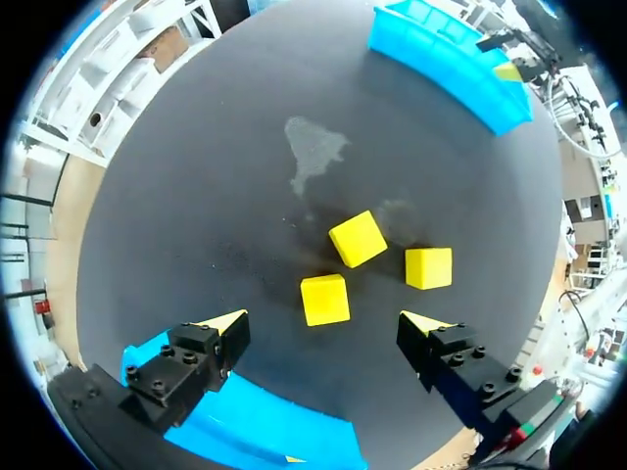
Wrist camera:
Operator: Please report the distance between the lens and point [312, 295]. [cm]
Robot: approx. 13.5 centimetres
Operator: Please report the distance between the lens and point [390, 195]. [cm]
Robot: approx. 17.0 centimetres
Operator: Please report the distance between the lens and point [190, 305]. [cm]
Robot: approx. 15.6 centimetres
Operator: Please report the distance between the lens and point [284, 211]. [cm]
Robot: approx. 16.3 centimetres
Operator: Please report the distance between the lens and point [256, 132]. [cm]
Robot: approx. 16.4 centimetres
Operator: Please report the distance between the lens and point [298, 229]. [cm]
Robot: approx. 16.4 centimetres
